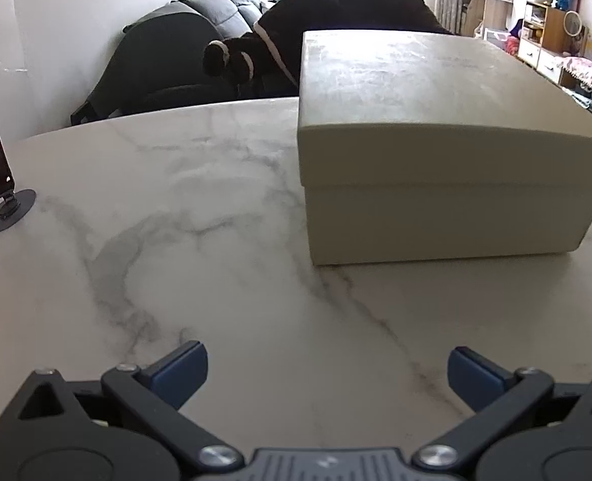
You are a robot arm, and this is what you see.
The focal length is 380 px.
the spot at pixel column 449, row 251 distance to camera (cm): 30
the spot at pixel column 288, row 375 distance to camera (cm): 25
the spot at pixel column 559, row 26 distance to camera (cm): 213
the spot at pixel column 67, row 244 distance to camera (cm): 37
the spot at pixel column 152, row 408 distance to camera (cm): 8
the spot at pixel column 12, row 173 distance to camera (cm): 53
